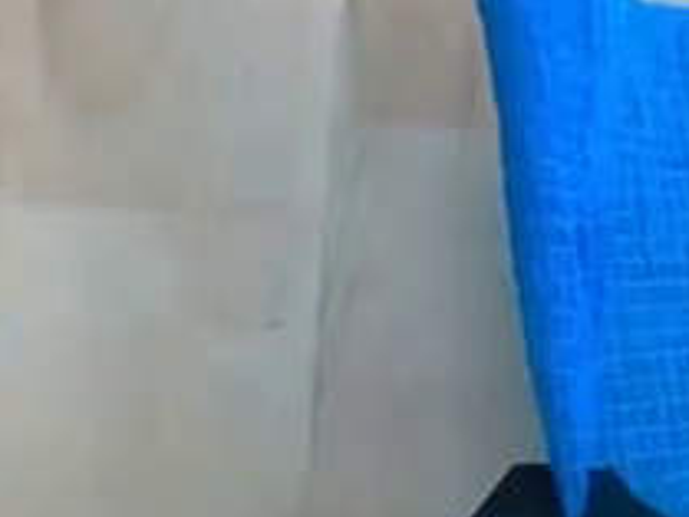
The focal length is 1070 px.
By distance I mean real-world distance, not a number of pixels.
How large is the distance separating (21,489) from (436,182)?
0.06m

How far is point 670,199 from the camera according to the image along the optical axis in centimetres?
12.8

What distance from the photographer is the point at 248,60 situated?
0.15 metres

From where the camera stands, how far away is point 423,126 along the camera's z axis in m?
0.14

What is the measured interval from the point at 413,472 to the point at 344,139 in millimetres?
46

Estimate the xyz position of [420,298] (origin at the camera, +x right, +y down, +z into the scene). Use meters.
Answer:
(0.010, 0.005, 0.135)

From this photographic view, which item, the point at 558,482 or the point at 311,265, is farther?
the point at 311,265

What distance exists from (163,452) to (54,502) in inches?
0.55

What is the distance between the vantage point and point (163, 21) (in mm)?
154

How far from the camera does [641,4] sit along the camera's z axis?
14.1cm

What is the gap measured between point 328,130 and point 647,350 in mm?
52

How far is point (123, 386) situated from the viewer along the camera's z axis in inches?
5.33

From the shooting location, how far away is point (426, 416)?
5.09 inches

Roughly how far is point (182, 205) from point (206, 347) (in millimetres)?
20

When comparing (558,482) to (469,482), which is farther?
(469,482)

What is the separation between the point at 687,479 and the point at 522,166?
0.133 ft

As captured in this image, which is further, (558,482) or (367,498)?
(367,498)

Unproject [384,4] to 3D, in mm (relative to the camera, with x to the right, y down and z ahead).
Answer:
(6, -35, 152)

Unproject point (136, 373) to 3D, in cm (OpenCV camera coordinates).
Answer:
(-2.5, 1.5, 13.6)

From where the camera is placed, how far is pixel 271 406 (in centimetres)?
13.2

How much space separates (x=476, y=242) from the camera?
0.14 m
